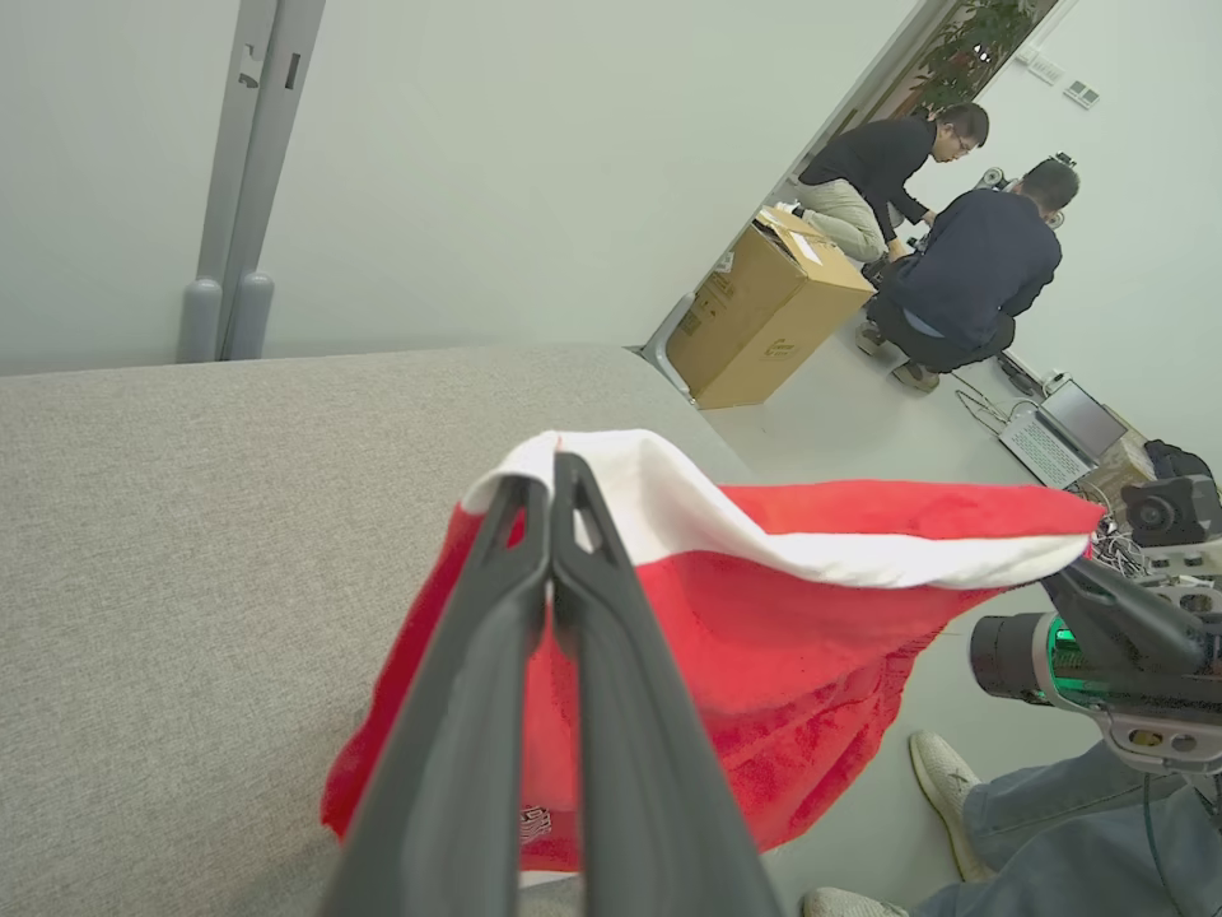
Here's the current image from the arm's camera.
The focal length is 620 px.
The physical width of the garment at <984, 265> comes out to 0.5 m.
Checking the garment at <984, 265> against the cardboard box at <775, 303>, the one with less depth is the cardboard box.
